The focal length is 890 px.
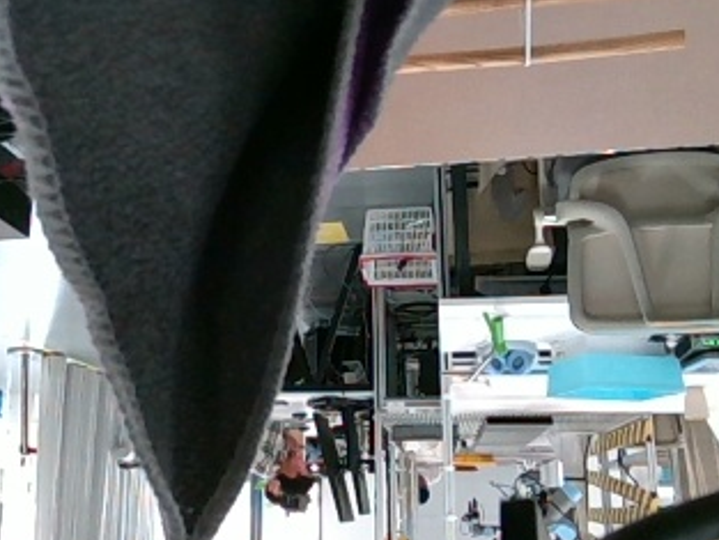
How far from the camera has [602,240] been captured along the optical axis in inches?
80.34

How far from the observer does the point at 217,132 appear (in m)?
0.155

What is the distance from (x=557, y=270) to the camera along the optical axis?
239.6cm

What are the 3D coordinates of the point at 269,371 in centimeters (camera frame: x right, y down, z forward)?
(-1.6, 1.8, 15.7)

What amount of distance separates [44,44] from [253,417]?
71 millimetres

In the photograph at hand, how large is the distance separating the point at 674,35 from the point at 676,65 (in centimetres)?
27.9

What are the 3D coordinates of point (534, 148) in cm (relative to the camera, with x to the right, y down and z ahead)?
(22.5, -16.0, 121.8)

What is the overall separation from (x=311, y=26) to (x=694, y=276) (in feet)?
6.467

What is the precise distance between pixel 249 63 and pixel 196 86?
0.041ft

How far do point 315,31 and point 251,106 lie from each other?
0.020m

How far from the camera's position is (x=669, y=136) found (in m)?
1.196

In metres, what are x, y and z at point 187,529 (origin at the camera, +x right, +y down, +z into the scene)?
(-0.029, 0.044, 0.149)

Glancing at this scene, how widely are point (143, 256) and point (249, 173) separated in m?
0.027

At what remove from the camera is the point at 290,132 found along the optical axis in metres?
0.164

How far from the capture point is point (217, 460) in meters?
0.154

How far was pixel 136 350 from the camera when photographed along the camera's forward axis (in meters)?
0.145

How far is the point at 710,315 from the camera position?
77.48 inches

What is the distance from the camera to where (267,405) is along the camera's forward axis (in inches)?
6.14
